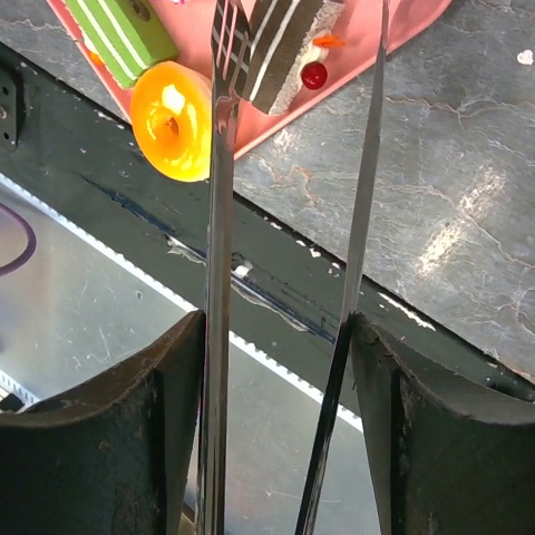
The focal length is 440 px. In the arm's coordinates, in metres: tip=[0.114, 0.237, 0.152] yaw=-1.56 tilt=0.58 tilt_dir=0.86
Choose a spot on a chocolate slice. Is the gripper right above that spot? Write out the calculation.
Chocolate slice: pixel (287, 27)
Where the gripper would land: (381, 192)
Gap right in the picture ≈ -0.048 m
Gap up in the picture ≈ 0.088 m
Picture right, in the arm's axes = (cos(yaw), sin(yaw)) = (cos(-1.56), sin(-1.56)) = (0.011, -1.000)
Picture up, in the arm's axes = (-sin(yaw), cos(yaw)) = (1.000, 0.011)
Move = gap right · picture right + gap up · picture up = -0.048 · (0.011, -1.000) + 0.088 · (1.000, 0.011) = (0.087, 0.049) m
Goal = tip + move = (0.114, 0.237) + (0.087, 0.049) = (0.201, 0.286) m
Distance to move = √(0.087² + 0.049²) = 0.100 m
Lined up (within 0.02 m)? 0.100 ≥ 0.02, so no
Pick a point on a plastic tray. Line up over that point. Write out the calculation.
Plastic tray: pixel (187, 22)
Where the gripper would land: (381, 192)
Gap right in the picture ≈ -0.124 m
Gap up in the picture ≈ 0.089 m
Picture right, in the arm's axes = (cos(yaw), sin(yaw)) = (cos(-1.56), sin(-1.56)) = (0.011, -1.000)
Picture up, in the arm's axes = (-sin(yaw), cos(yaw)) = (1.000, 0.011)
Move = gap right · picture right + gap up · picture up = -0.124 · (0.011, -1.000) + 0.089 · (1.000, 0.011) = (0.088, 0.125) m
Goal = tip + move = (0.114, 0.237) + (0.088, 0.125) = (0.202, 0.362) m
Distance to move = √(0.088² + 0.125²) = 0.153 m
Lined up before the move (within 0.02 m)? 0.153 ≥ 0.02, so no
